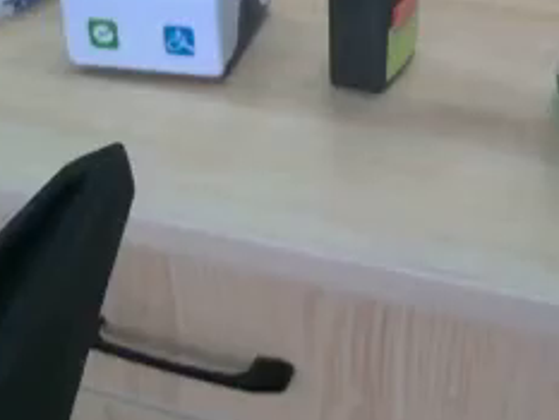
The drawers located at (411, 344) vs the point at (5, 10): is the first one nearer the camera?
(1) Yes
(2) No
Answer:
(1) Yes
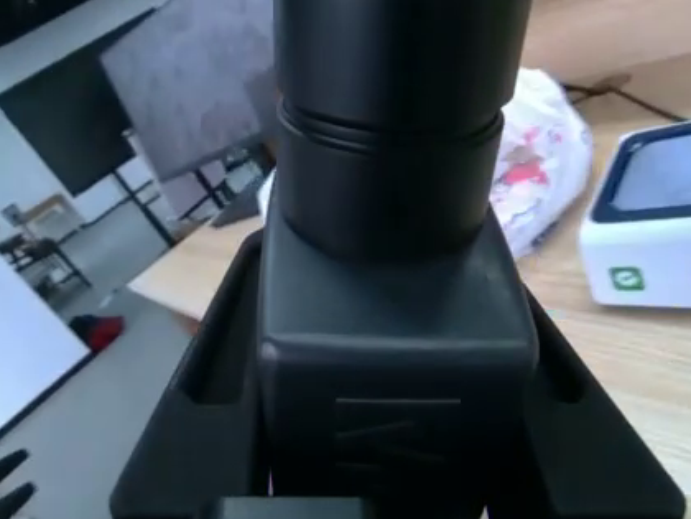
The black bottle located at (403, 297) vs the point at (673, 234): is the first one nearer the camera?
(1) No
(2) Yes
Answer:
(2) Yes
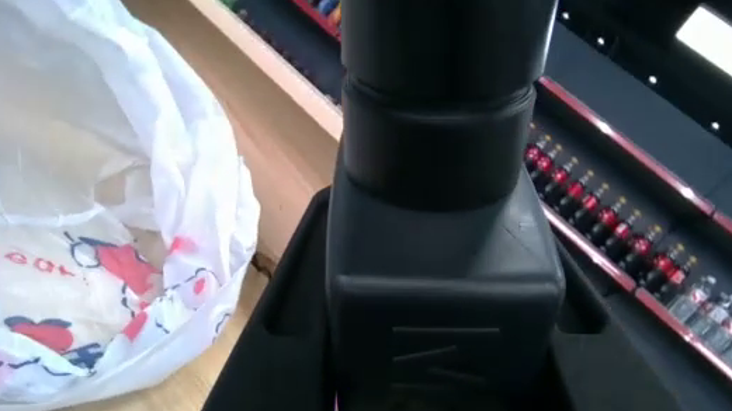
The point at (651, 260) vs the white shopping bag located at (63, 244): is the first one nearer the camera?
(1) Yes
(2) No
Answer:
(2) No
